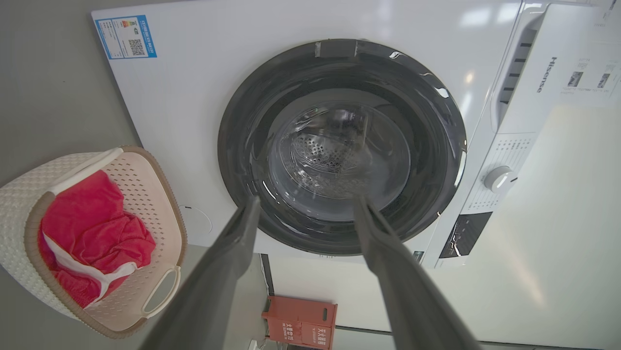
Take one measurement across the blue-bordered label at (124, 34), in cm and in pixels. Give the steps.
Actual size: about 7.1 cm
Opposite edges: (123, 17), (127, 58)
Size in pixels = sqrt((127 - 123)^2 + (58 - 17)^2) = 41 px
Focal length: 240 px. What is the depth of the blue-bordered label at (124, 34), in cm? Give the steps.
Depth = focal length * actual size / size in pixels = 240 * 7.1 / 41 = 41.6 cm
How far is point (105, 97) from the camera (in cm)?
49.0
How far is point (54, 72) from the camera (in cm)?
38.9
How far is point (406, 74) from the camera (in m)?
0.419
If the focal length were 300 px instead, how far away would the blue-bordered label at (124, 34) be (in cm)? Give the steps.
Depth = focal length * actual size / size in pixels = 300 * 7.1 / 41 = 52.0 cm
